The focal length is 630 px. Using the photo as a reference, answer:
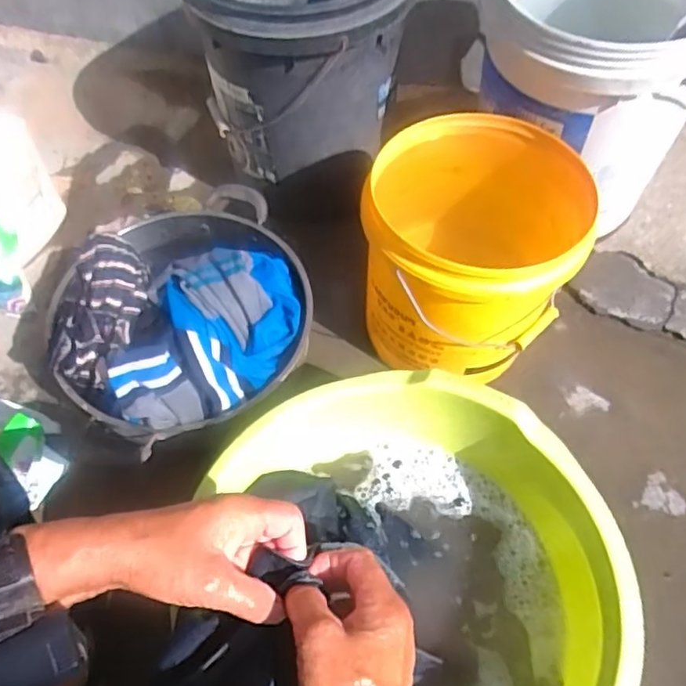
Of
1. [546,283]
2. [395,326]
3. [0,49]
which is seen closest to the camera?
[546,283]

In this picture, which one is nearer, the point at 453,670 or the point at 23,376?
the point at 453,670

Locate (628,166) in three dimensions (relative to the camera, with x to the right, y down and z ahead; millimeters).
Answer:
(389, -241, 894)

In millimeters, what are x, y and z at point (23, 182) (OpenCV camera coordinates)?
(-519, -261, 996)

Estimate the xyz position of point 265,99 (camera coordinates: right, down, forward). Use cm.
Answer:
(-10.7, -33.5, 86.9)

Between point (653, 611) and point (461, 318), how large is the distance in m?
0.399

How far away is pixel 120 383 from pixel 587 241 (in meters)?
0.529

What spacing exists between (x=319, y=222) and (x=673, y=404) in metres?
0.609

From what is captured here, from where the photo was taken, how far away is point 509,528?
69.1 cm

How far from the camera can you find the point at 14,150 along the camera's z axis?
0.975m

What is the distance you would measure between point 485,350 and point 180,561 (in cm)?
54.1

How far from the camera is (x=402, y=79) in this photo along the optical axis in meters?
1.245

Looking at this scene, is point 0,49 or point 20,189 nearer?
point 20,189

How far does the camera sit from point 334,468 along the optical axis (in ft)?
2.416

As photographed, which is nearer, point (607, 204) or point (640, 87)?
point (640, 87)

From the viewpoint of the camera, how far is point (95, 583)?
34.9 centimetres

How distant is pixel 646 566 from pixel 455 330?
14.21 inches

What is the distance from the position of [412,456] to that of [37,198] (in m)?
0.746

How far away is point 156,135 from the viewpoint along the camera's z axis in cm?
126.8

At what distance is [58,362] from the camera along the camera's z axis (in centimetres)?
71.5

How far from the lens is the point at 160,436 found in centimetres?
71.5

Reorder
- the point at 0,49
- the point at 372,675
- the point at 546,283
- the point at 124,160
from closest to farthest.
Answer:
the point at 372,675 < the point at 546,283 < the point at 124,160 < the point at 0,49

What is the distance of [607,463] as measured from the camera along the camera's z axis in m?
0.841
